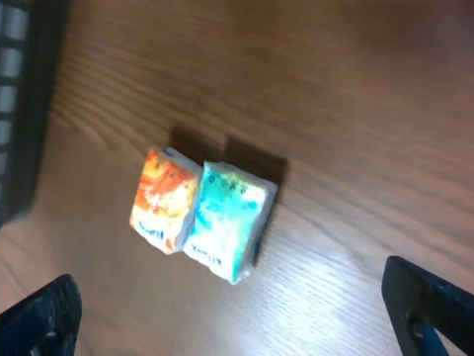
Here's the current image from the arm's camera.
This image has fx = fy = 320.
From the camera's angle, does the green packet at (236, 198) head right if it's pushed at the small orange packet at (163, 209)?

no

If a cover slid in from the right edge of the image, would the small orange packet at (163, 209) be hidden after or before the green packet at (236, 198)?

after

